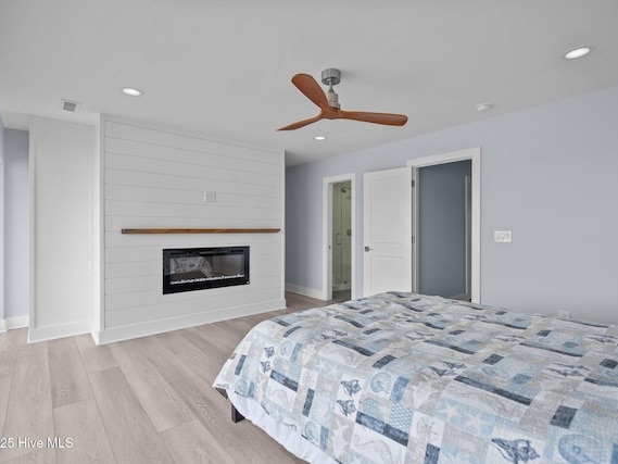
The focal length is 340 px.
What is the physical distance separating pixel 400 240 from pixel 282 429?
3095mm

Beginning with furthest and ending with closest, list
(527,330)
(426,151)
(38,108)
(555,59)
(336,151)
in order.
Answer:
(336,151) → (426,151) → (38,108) → (555,59) → (527,330)

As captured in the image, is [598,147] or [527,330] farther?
[598,147]

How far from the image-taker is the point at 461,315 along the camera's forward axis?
226 cm

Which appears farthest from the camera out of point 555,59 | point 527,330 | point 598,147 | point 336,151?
point 336,151

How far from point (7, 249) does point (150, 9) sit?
3.82m

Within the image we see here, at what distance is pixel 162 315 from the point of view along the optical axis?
4.13 metres

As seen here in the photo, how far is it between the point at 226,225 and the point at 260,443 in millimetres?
3090

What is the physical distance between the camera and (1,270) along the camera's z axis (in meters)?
4.17

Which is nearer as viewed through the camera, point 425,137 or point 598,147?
point 598,147

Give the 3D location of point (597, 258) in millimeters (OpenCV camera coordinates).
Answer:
(2547, 229, 2928)

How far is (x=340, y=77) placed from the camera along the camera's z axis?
8.62 feet

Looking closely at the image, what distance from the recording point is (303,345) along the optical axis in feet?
5.84

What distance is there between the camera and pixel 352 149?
5104 mm

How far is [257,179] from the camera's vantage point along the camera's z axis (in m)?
4.96

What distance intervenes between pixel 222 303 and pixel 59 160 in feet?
8.21

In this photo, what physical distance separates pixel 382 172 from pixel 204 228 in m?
2.45

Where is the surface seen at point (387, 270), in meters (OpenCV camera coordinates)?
(1.07, 0.52, 4.63)

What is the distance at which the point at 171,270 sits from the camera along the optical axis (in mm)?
4218

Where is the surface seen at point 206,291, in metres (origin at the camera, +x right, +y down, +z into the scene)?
(-1.32, 0.77, 4.49)

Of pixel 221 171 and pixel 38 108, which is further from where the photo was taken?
pixel 221 171

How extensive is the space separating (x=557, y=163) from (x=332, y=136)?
2.45 meters

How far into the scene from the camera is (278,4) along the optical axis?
6.00ft
